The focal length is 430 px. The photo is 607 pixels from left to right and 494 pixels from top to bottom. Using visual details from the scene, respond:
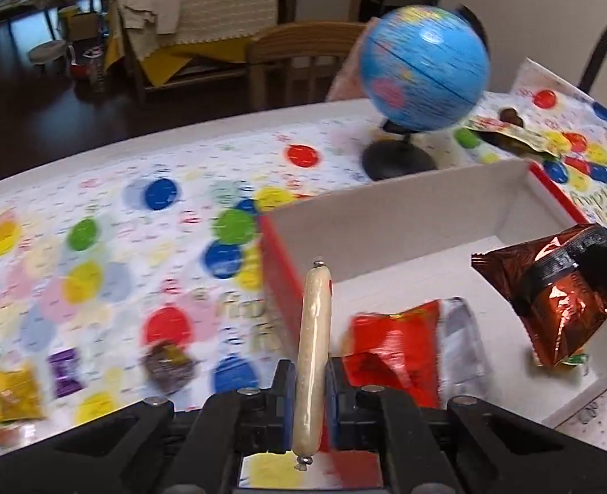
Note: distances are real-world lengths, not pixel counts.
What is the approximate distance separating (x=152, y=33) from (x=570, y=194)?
175.6 cm

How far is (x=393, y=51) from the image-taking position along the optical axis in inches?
14.84

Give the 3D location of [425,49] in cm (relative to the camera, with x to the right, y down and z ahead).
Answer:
(11.5, -18.9, 36.4)

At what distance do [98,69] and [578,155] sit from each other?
2.24 metres

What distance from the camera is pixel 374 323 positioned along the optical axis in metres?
0.29

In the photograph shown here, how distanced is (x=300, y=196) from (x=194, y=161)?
0.14 meters

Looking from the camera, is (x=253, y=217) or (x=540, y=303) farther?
(x=253, y=217)

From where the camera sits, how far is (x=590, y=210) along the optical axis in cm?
50.5

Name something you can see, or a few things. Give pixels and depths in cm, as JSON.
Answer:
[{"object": "blue globe", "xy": [425, 70], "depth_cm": 36.9}, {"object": "dotted tablecloth", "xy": [86, 230], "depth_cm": 42.0}, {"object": "pale sausage stick", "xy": [314, 344], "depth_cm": 13.8}]

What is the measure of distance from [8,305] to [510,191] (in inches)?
20.66

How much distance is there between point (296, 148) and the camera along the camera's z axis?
538mm

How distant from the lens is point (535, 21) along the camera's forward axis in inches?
31.37

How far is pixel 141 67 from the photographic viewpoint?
1.75 m

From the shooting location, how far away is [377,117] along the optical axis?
0.61 metres

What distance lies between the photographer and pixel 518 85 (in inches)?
25.62

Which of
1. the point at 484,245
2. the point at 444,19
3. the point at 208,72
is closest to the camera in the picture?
the point at 444,19

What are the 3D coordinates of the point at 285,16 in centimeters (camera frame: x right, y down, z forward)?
(-9.1, -112.4, 186.7)

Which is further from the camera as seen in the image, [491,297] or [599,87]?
[599,87]
